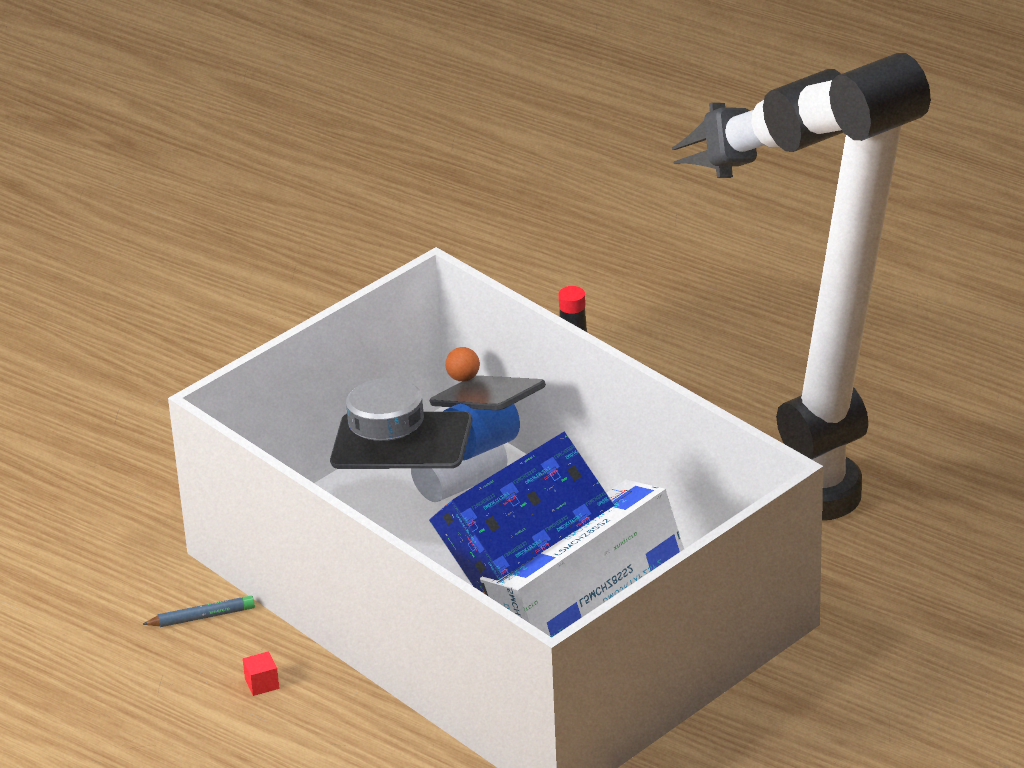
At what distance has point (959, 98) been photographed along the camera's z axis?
14.780 feet

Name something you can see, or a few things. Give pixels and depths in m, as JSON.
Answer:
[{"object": "cube", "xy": [260, 673], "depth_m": 3.579}, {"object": "marker", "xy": [202, 611], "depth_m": 3.689}]

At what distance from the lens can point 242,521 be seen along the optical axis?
12.010 feet

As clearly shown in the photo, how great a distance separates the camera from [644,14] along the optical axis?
471.6cm

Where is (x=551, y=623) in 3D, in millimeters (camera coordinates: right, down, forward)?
(41, 249, 3474)

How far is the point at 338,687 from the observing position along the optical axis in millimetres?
3599

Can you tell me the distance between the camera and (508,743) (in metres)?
3.449

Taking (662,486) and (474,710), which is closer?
(474,710)

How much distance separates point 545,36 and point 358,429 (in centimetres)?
112.7

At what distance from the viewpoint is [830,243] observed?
140.16 inches

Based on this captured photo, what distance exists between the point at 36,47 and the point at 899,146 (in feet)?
4.023

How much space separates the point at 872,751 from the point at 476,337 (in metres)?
0.720

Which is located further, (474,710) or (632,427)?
(632,427)

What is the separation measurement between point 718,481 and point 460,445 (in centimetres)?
29.1

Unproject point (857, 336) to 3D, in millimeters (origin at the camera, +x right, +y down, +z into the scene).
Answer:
(376, -52, 3642)

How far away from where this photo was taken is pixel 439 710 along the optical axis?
3525 millimetres

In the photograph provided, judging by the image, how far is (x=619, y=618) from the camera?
132.56 inches

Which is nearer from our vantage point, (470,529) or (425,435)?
(470,529)
